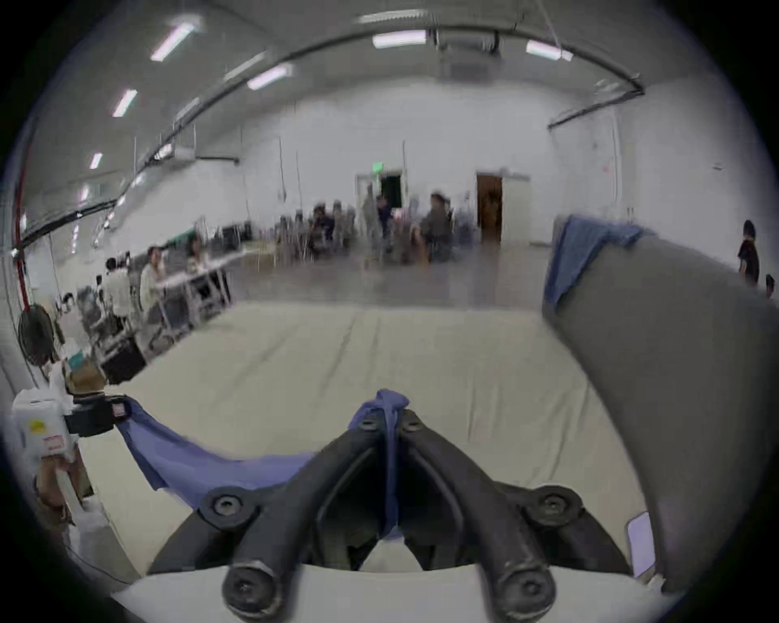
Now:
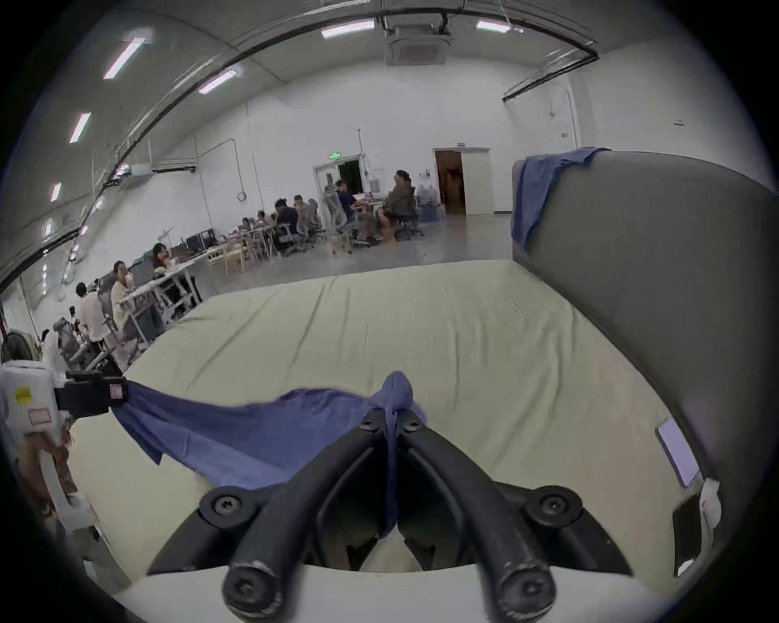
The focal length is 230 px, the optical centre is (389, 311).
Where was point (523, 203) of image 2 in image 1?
[561, 264]
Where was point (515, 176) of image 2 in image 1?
[556, 231]
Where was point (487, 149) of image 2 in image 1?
[528, 177]
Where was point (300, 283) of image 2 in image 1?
[331, 307]
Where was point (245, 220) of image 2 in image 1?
[282, 219]
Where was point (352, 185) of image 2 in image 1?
[392, 199]
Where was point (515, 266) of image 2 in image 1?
[542, 323]
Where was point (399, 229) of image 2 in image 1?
[433, 252]
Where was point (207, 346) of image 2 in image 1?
[236, 360]
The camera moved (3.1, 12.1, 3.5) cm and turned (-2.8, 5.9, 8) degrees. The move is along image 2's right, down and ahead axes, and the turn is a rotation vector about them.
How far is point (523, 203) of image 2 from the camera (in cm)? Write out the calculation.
In image 1: (561, 264)
Lens distortion: too large to triangulate
Estimated depth ≈ 78.5 cm
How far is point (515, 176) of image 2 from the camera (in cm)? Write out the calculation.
In image 1: (556, 231)
Lens distortion: too large to triangulate
Estimated depth ≈ 83.2 cm
